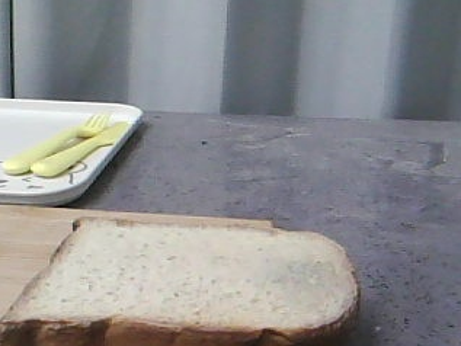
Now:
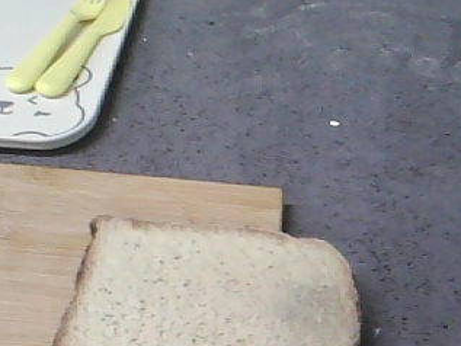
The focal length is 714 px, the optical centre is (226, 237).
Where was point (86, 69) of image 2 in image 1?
[82, 163]
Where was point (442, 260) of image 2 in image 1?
[442, 281]
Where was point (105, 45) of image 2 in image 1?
[101, 151]
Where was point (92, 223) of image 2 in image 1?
[74, 222]
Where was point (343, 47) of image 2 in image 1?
[329, 156]
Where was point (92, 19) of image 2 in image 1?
[90, 136]
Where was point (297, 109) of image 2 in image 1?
[285, 189]
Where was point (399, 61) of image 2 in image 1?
[383, 164]
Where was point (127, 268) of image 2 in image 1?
[107, 248]
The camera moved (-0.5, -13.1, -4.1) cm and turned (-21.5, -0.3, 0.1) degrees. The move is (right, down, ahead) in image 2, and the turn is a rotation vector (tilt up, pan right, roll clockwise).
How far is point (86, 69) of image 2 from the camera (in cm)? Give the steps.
In image 1: (82, 163)
Lens distortion: small
Corrected for the turn = (82, 163) rotated by (21.5, 0.3, -0.1) degrees = (68, -133)
Shift in y = -133 - 69 = -202 px
Pixels from centre = -133 - 237 = -370 px
Depth = (focal length * move down - pixels from centre * move ahead) / shift = (714 * (-13.1) - (-370) * (-4.1)) / (-202) = (-9353.4 - 1517) / (-202) = -10870.4 / (-202) = 53.8 cm
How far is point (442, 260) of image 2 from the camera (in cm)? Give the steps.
In image 1: (442, 281)
Lens distortion: small
Corrected for the turn = (442, 281) rotated by (21.5, 0.3, -0.1) degrees = (457, 5)
Shift in y = 5 - 260 = -255 px
Pixels from centre = 5 - 237 = -232 px
Depth = (focal length * move down - pixels from centre * move ahead) / shift = (714 * (-13.1) - (-232) * (-4.1)) / (-255) = (-9353.4 - 951.2) / (-255) = -10304.6 / (-255) = 40.4 cm
